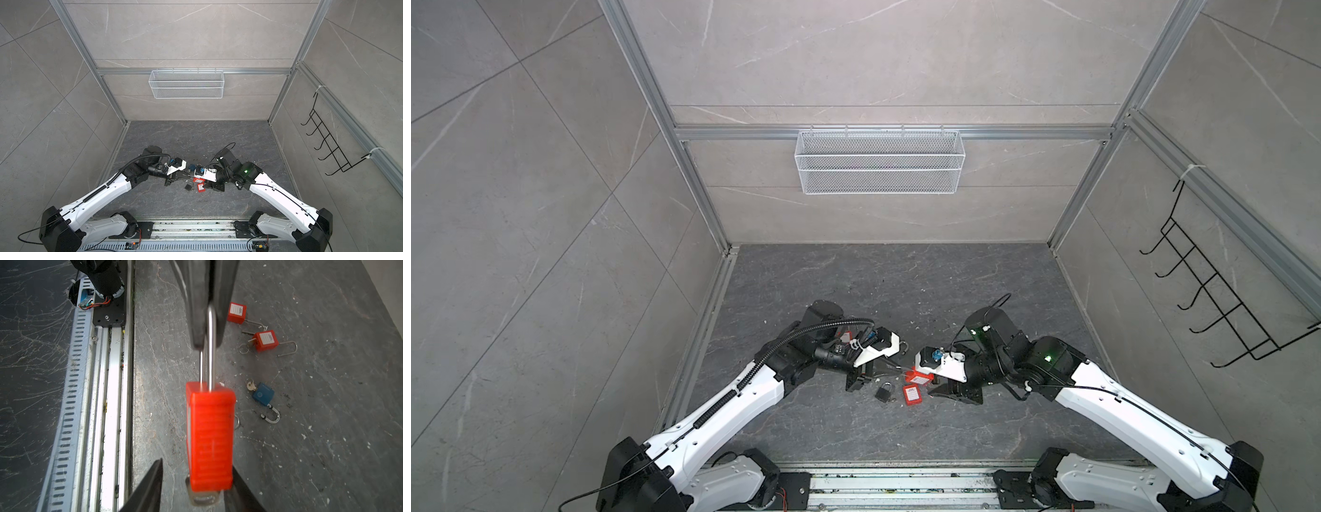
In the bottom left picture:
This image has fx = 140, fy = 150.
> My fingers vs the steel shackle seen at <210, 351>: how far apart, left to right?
Estimate: 0.9 centimetres to the right.
